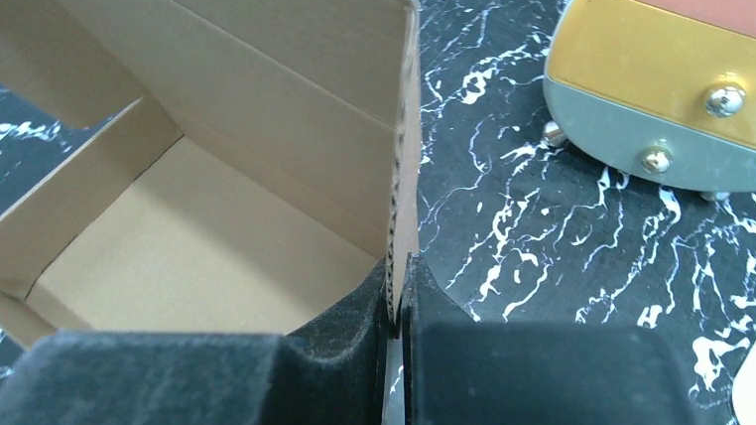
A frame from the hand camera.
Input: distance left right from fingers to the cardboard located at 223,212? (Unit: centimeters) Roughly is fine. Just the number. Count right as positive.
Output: -15
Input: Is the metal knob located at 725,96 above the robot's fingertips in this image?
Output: yes
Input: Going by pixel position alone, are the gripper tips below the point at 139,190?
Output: yes
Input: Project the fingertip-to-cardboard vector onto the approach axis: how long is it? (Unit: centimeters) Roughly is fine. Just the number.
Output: 14
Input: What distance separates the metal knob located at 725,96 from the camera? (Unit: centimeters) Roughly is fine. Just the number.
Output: 27
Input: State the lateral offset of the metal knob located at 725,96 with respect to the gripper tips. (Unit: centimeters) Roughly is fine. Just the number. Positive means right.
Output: +20
